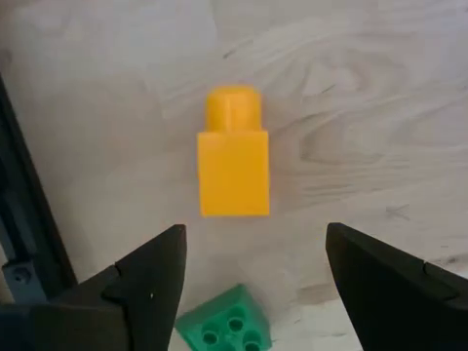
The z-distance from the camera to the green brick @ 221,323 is 0.175 m.
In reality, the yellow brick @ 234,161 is 0.032 m wide.
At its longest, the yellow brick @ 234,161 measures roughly 0.062 m.
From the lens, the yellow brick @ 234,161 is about 0.144 m away.
